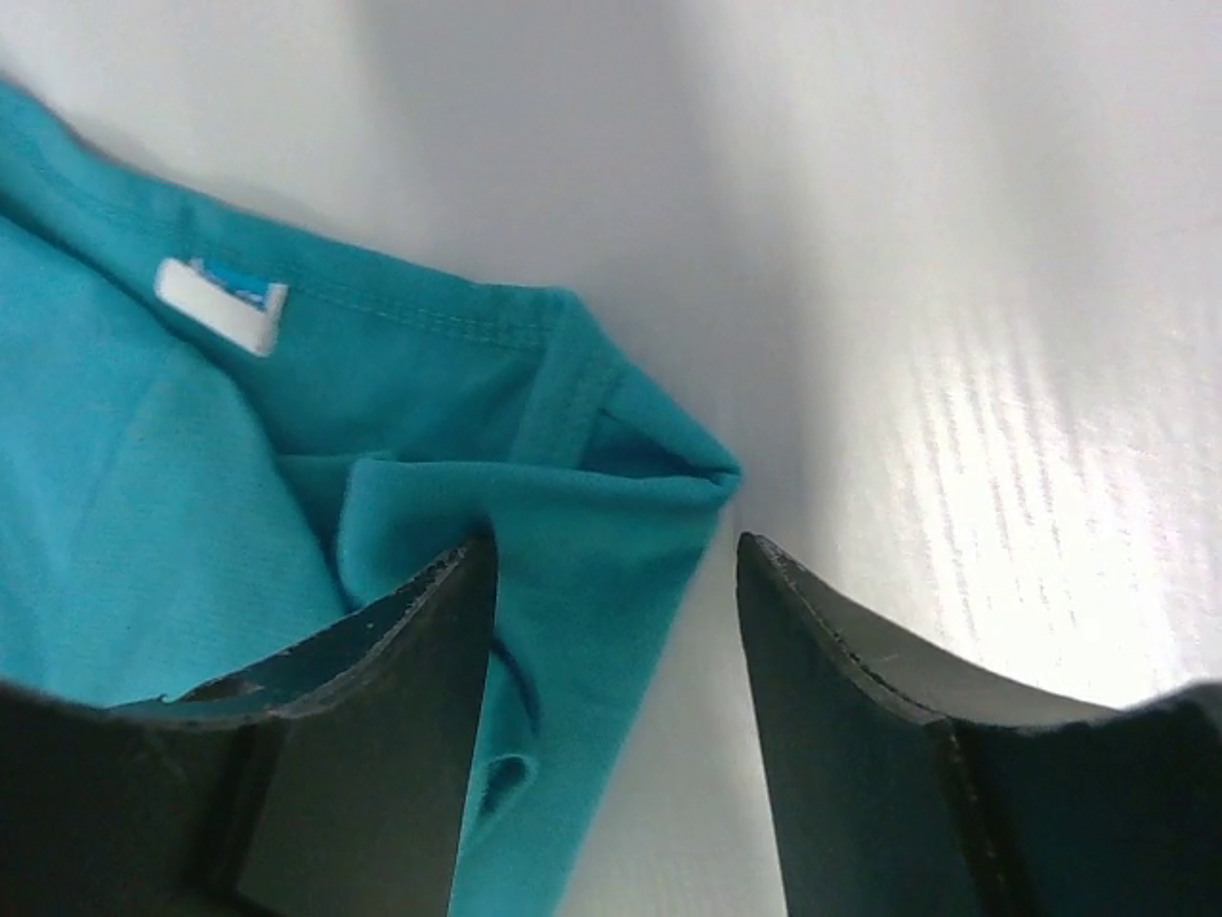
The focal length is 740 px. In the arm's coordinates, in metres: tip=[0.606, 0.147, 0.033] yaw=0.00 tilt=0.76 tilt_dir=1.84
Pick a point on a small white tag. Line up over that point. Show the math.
Small white tag: at (243, 319)
Spot straight below the gripper: (607, 547)
Error right in the picture ≈ -0.078 m
Error up in the picture ≈ 0.046 m
Picture right, in the arm's axes = (cos(yaw), sin(yaw)) = (cos(0.00), sin(0.00)) = (1.000, 0.000)
Picture up, in the arm's axes = (-sin(yaw), cos(yaw)) = (0.000, 1.000)
Move = error right * picture right + error up * picture up = -0.078 * (1.000, 0.000) + 0.046 * (0.000, 1.000) = (-0.078, 0.046) m
Target = tip + move = (0.606, 0.147) + (-0.078, 0.046) = (0.528, 0.193) m
Distance to move = sqrt((-0.078)^2 + 0.046^2) = 0.091 m
Lined up to begin with (within 0.02 m)? 0.091 >= 0.02, so no
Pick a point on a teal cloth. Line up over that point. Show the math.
Teal cloth: at (210, 497)
Spot straight below the gripper: (607, 547)
Error right in the picture ≈ -0.085 m
Error up in the picture ≈ 0.009 m
Picture right, in the arm's axes = (cos(yaw), sin(yaw)) = (cos(0.00), sin(0.00)) = (1.000, 0.000)
Picture up, in the arm's axes = (-sin(yaw), cos(yaw)) = (0.000, 1.000)
Move = error right * picture right + error up * picture up = -0.085 * (1.000, 0.000) + 0.009 * (0.000, 1.000) = (-0.085, 0.009) m
Target = tip + move = (0.606, 0.147) + (-0.085, 0.009) = (0.521, 0.156) m
Distance to move = sqrt((-0.085)^2 + 0.009^2) = 0.085 m
Lined up to begin with (within 0.02 m)? 0.085 >= 0.02, so no
